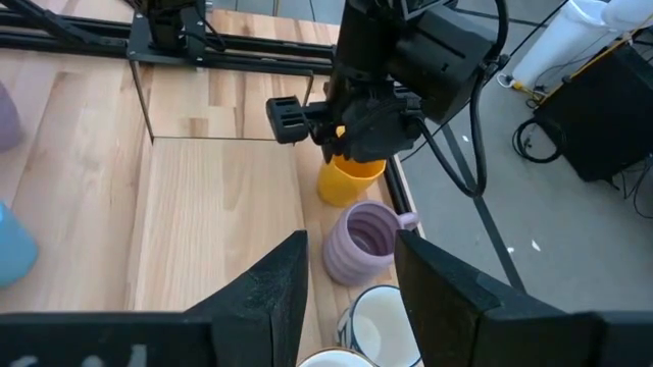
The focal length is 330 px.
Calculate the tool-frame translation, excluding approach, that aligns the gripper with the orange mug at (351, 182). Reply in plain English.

To center the orange mug at (351, 182) on the tool axis, the gripper moves 0.028 m to the right and 0.102 m down.

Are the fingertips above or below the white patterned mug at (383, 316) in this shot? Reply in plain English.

In the shot, the fingertips are above the white patterned mug at (383, 316).

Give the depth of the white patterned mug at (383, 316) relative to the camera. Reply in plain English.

0.397 m, roughly.

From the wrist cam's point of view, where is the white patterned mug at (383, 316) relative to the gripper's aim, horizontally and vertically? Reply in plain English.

That's 0.061 m to the right and 0.231 m down.

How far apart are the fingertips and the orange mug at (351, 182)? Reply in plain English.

It's 0.352 m.

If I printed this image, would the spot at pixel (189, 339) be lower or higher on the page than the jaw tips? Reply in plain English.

In the image, the spot at pixel (189, 339) appears lower than the jaw tips.

